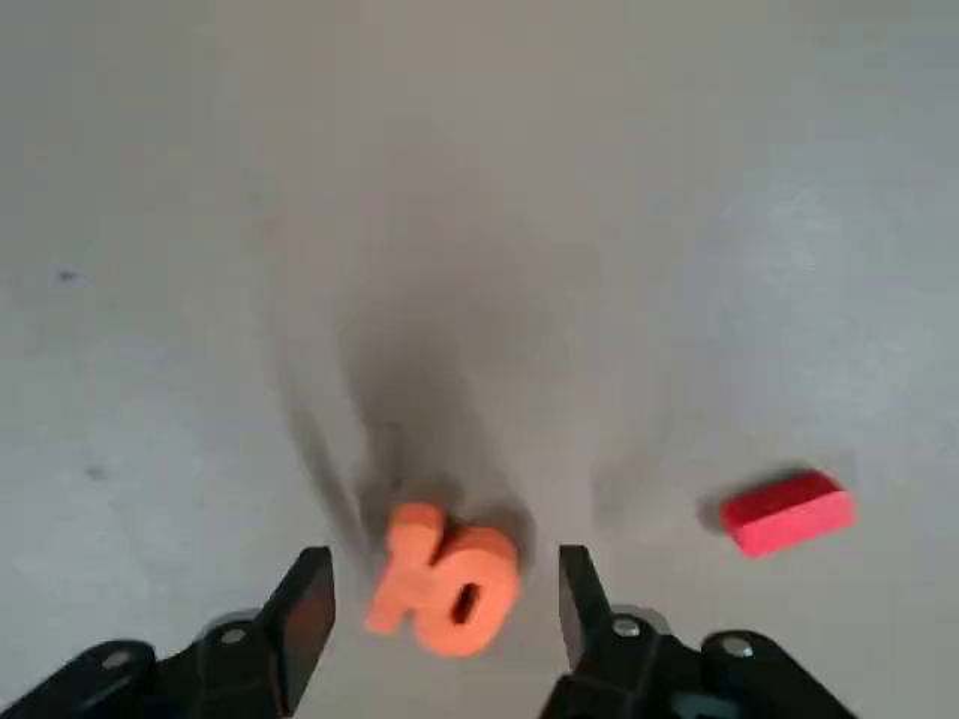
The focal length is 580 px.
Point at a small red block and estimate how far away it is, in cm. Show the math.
Position in the image: (781, 516)
Edge pixels: (729, 533), (846, 492)
Size in the image = √((846 - 729)² + (533 - 492)²) = 124 px
Physical size ≈ 3.4 cm
Depth = focal length · physical size / size in the image = 580 · 3.4 / 124 = 15.9 cm
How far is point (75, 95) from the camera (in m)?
0.140
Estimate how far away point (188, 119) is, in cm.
14.2
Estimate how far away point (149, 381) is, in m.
0.158
